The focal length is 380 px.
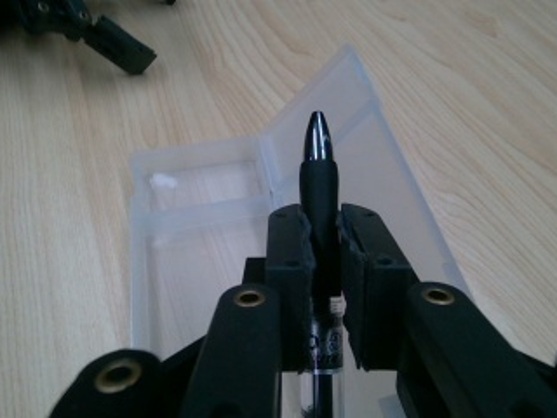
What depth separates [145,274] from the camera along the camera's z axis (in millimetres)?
193

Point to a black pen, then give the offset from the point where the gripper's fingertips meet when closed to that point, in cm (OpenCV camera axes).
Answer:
(319, 187), offset (-0.2, -1.2, -1.4)

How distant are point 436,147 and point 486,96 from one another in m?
0.070

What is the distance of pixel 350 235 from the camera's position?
0.088 meters

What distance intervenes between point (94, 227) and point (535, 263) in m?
0.240

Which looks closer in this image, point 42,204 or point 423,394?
point 423,394

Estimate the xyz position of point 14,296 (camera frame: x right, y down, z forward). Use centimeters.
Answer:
(-12.7, 4.3, 18.5)

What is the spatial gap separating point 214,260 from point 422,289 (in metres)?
0.142

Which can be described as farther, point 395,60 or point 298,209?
point 395,60

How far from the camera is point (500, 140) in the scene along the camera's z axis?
0.248m

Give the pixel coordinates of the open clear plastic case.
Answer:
(209,223)

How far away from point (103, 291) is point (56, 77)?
0.169 m

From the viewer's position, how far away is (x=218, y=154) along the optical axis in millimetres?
234

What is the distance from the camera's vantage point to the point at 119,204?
0.704 feet

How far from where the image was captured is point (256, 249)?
201 millimetres

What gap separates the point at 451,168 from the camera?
0.768 feet

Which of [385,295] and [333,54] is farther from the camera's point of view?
[333,54]

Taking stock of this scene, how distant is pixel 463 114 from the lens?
0.259 m

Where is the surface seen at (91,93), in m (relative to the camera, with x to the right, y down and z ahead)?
(-0.127, -0.079, 0.260)
